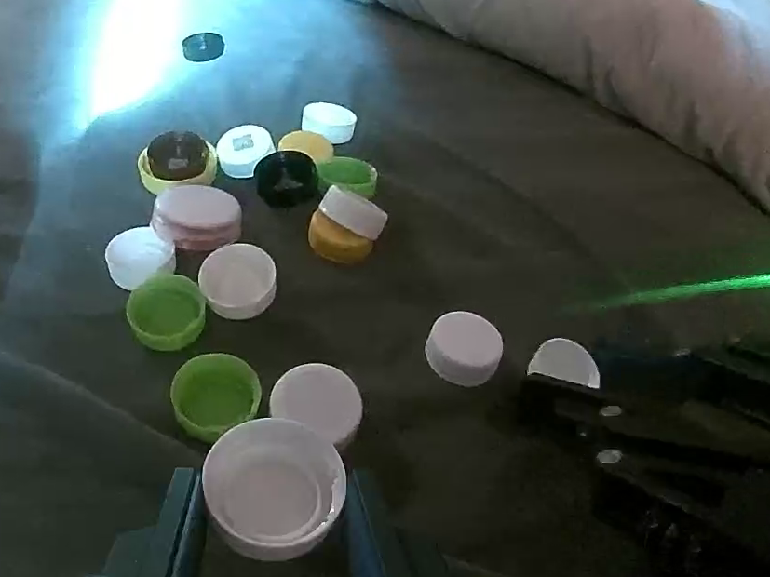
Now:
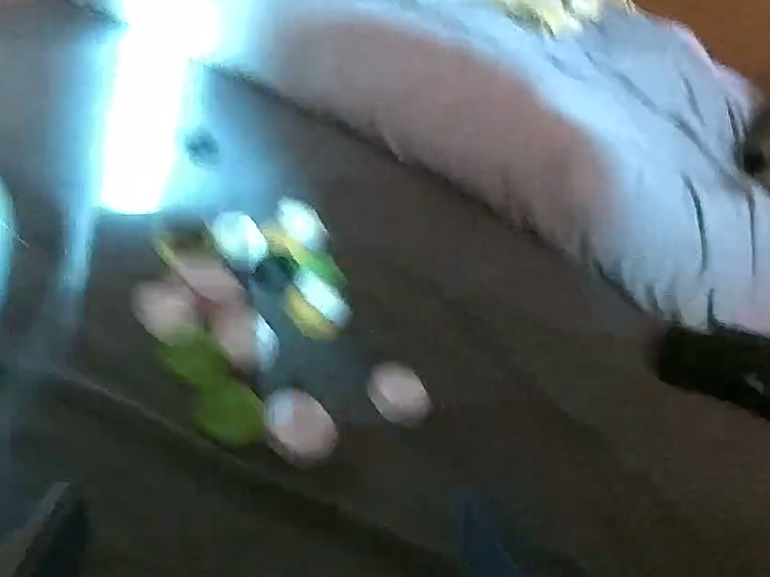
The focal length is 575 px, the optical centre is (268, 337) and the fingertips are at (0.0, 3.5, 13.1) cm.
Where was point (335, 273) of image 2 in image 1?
[364, 168]
